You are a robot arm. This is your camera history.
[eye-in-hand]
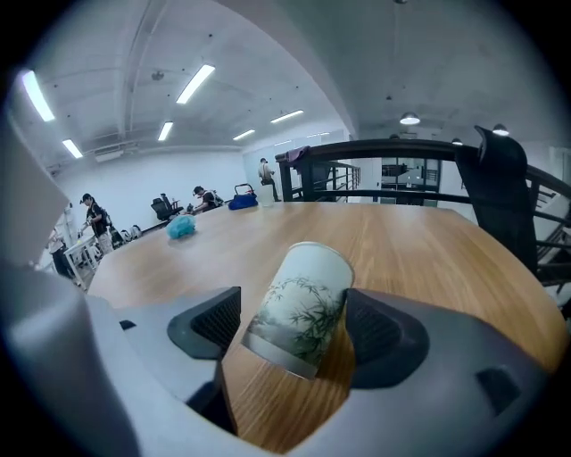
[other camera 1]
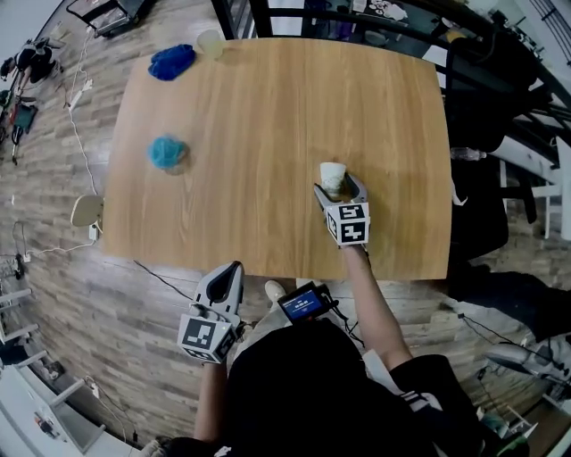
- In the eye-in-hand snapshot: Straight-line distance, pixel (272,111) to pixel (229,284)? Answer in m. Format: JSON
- {"answer_m": 6.26}
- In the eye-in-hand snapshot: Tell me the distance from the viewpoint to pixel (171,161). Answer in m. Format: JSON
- {"answer_m": 4.10}
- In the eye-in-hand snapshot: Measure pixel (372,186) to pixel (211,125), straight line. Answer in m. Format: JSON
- {"answer_m": 8.18}
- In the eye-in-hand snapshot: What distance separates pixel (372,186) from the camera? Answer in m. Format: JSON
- {"answer_m": 6.18}
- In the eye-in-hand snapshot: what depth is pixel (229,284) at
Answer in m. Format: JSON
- {"answer_m": 0.18}
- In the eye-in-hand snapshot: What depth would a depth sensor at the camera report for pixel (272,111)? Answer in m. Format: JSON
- {"answer_m": 4.39}
